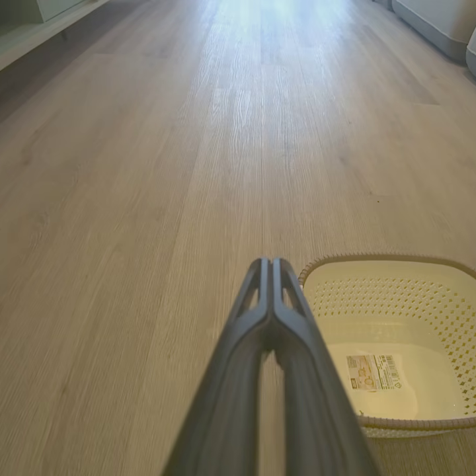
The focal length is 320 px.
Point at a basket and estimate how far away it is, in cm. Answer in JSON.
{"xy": [436, 374], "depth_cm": 52.3}
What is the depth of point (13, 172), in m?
0.83
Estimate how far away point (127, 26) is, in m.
1.78
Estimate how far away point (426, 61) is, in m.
1.74
